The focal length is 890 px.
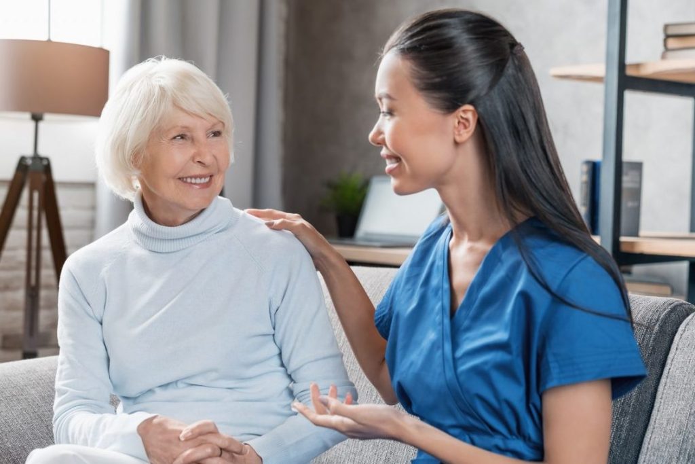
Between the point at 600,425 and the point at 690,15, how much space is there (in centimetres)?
217

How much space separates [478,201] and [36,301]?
6.71ft

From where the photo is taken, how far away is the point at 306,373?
1.46m

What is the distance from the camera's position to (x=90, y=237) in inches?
138

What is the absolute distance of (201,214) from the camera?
60.5 inches

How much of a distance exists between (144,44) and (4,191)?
2.62 feet

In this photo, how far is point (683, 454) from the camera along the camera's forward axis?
1.31 m

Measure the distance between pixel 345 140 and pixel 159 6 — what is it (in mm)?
1031

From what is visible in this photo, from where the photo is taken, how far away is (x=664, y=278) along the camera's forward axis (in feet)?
9.62

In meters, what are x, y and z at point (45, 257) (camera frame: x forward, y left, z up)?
(3.37, 1.14, -0.09)

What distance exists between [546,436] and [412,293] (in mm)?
329

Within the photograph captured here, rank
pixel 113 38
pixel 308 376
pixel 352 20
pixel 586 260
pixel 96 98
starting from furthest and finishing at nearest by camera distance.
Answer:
pixel 352 20, pixel 113 38, pixel 96 98, pixel 308 376, pixel 586 260

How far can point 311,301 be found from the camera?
58.6 inches

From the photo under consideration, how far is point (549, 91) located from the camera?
3291 millimetres

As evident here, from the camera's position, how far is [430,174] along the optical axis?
3.86 ft

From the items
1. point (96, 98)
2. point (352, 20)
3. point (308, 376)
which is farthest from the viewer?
point (352, 20)

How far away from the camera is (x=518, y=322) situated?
1129 millimetres

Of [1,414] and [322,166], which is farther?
[322,166]

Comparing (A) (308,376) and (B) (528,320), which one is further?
(A) (308,376)

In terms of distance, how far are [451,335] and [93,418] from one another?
2.07 feet

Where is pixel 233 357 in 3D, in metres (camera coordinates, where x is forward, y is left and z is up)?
(1.49, 0.19, -0.21)

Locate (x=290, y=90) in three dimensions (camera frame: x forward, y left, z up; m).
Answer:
(4.31, 0.27, 0.68)

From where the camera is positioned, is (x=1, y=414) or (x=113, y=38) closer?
(x=1, y=414)
